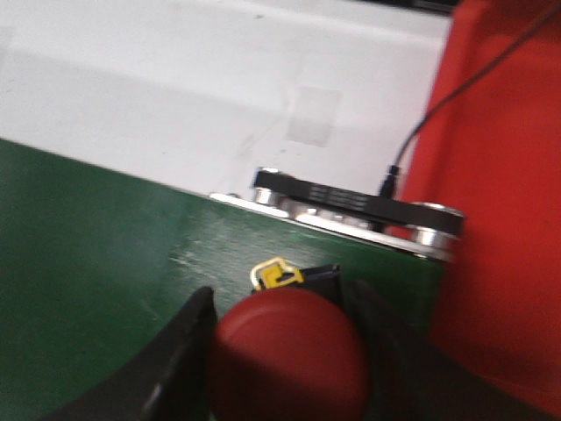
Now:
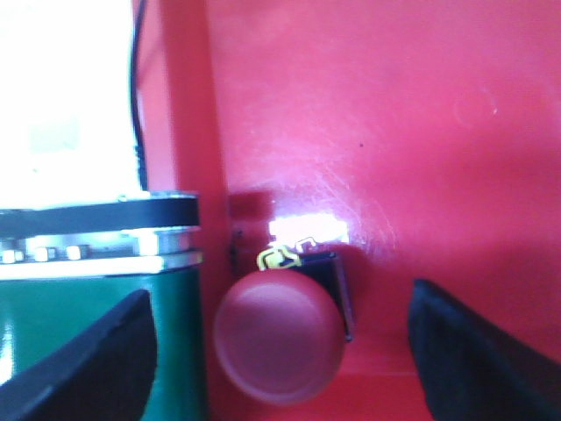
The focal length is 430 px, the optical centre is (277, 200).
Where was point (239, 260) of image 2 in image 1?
hidden
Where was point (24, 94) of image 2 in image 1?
[292, 91]
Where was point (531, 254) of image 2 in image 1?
out of view
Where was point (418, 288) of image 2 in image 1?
on the gripper
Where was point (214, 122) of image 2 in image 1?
[442, 165]
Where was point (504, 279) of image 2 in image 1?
out of view
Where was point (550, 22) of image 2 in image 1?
out of view
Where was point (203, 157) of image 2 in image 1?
[433, 187]
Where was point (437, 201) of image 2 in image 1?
out of view
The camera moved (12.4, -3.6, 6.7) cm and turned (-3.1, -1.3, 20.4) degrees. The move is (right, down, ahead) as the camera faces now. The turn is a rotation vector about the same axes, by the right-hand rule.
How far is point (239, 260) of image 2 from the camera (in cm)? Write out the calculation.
Match in image 1: hidden, so can't triangulate
Depth ≈ 20.3 cm
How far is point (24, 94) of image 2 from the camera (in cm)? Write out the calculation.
Match in image 1: (292, 91)
Lens distortion: small
Corrected for the turn = (292, 91) rotated by (3.1, 1.3, -20.4) degrees = (258, 66)
Parallax in x = 258 - 24 = 234 px
Pixels from centre = 258 - 277 = -19 px
Depth = (focal length × move right - pixels from centre × move ahead) / parallax = (430 × 12.4 - (-19) × 6.7) / 234 = (5332 - (-127.3)) / 234 = 5459.3 / 234 = 23.3 cm
